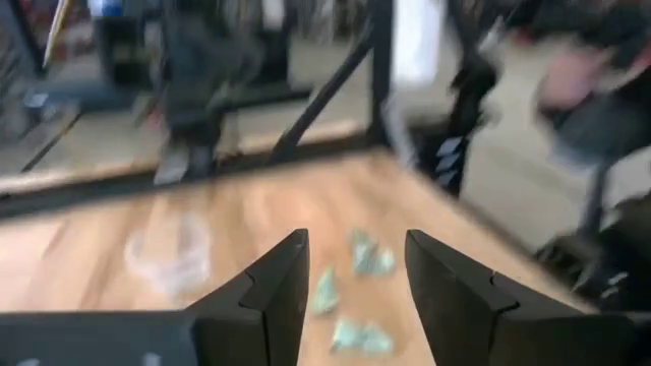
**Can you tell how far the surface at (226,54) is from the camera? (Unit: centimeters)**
29.4 centimeters.

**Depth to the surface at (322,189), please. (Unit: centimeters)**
54.0 centimeters.

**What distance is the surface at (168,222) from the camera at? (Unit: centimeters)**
48.2 centimeters.

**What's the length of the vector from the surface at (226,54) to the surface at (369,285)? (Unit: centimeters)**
27.5 centimeters.

